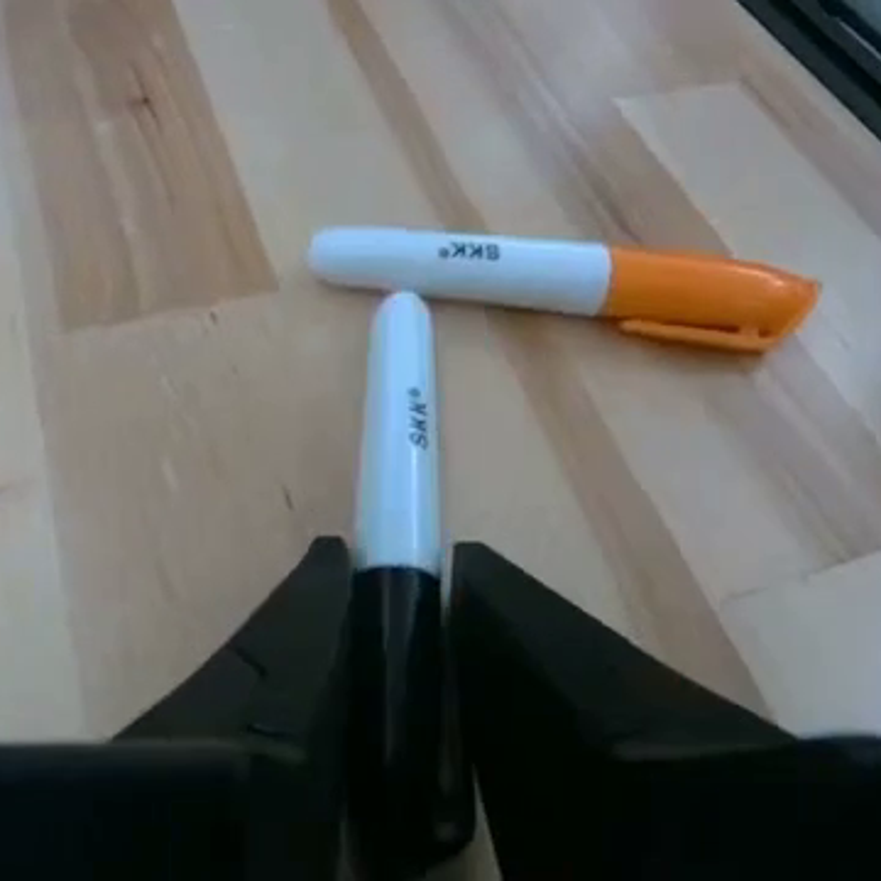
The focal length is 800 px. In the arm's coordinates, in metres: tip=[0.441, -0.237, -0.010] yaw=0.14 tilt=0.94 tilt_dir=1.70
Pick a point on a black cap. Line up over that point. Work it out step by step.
Black cap: at (395, 661)
Spot straight below the gripper: (406, 586)
Error right in the image ≈ -0.003 m
Error up in the image ≈ -0.016 m
Image right, in the arm's axes = (cos(yaw), sin(yaw)) = (cos(0.14), sin(0.14)) = (0.990, 0.140)
Image up, in the arm's axes = (-sin(yaw), cos(yaw)) = (-0.140, 0.990)
Move = error right × image right + error up × image up = -0.003 × (0.990, 0.140) + (-0.016) × (-0.140, 0.990) = (-0.001, -0.016) m
Goal = tip + move = (0.441, -0.237) + (-0.001, -0.016) = (0.440, -0.253) m
Distance to move = √((-0.001)² + (-0.016)²) = 0.016 m
Lined up before moving (within 0.02 m)? 0.016 < 0.02, so yes
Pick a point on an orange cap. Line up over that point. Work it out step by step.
Orange cap: at (701, 289)
Spot straight below the gripper: (406, 586)
Error right in the image ≈ 0.046 m
Error up in the image ≈ 0.042 m
Image right, in the arm's axes = (cos(yaw), sin(yaw)) = (cos(0.14), sin(0.14)) = (0.990, 0.140)
Image up, in the arm's axes = (-sin(yaw), cos(yaw)) = (-0.140, 0.990)
Move = error right × image right + error up × image up = 0.046 × (0.990, 0.140) + 0.042 × (-0.140, 0.990) = (0.040, 0.048) m
Goal = tip + move = (0.441, -0.237) + (0.040, 0.048) = (0.481, -0.189) m
Distance to move = √(0.040² + 0.048²) = 0.062 m
Lined up before moving (within 0.02 m)? 0.062 ≥ 0.02, so no
